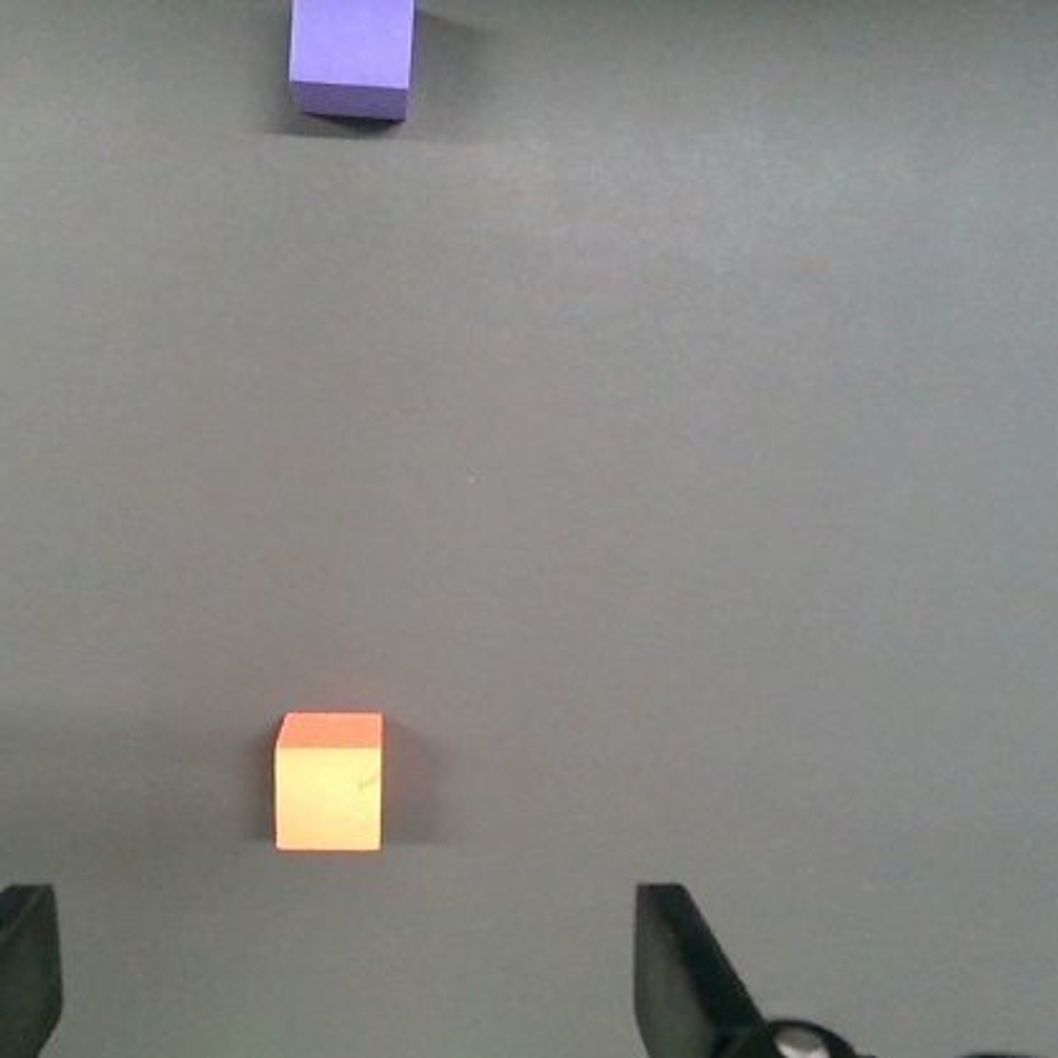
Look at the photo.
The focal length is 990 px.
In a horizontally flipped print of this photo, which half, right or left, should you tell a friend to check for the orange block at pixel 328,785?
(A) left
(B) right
B
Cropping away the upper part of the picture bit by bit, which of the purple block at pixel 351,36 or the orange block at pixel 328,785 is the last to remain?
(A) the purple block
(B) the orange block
B
